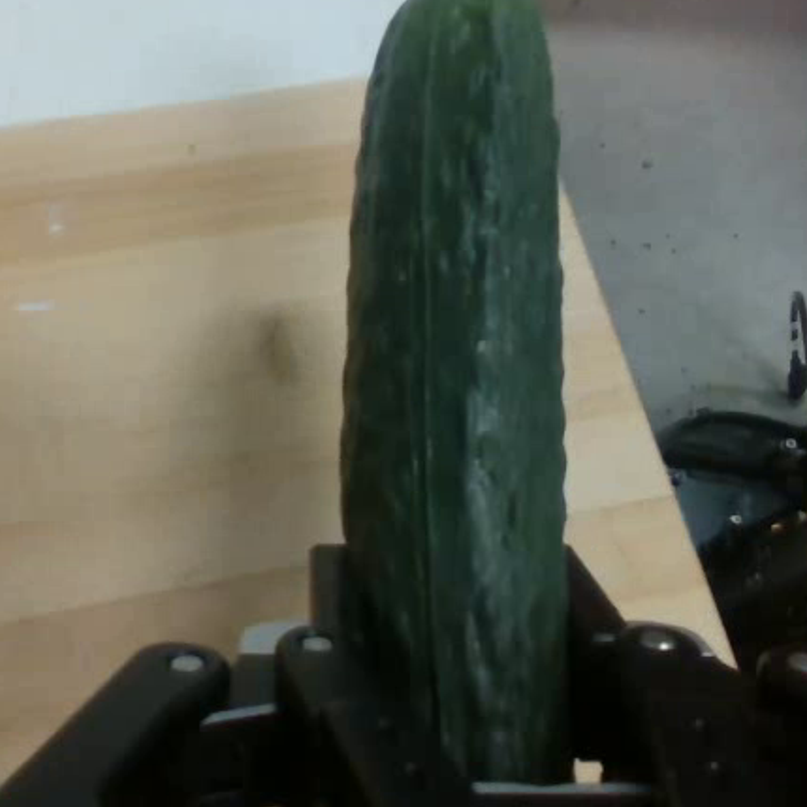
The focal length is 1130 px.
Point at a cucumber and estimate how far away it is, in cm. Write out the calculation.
Position in the image: (454, 411)
Edge pixels: (345, 369), (561, 365)
Size in the image = √((561 - 345)² + (369 - 365)²) = 216 px
Real size ≈ 3.0 cm
Depth = focal length · real size / size in the image = 1130 · 3.0 / 216 = 15.7 cm
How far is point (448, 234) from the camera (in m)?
0.154
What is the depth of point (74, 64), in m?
0.333
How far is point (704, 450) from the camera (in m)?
0.928
